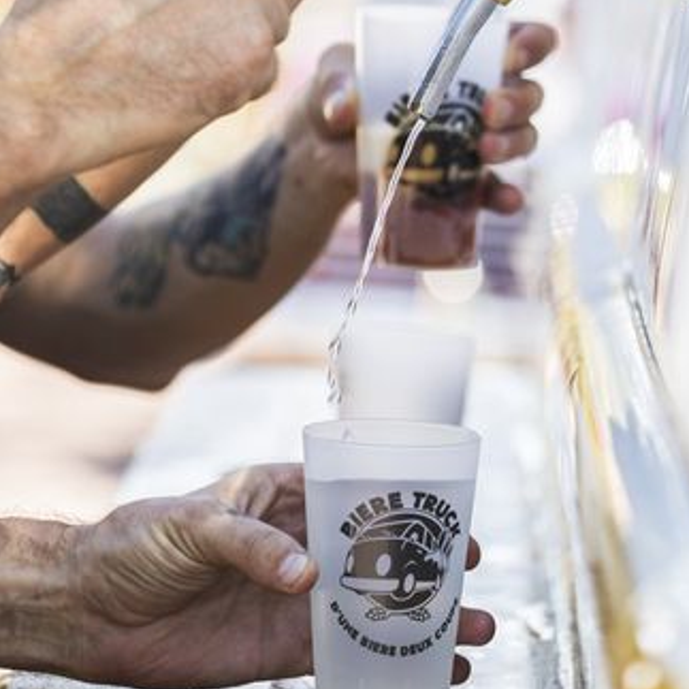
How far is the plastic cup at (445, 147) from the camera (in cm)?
211.3
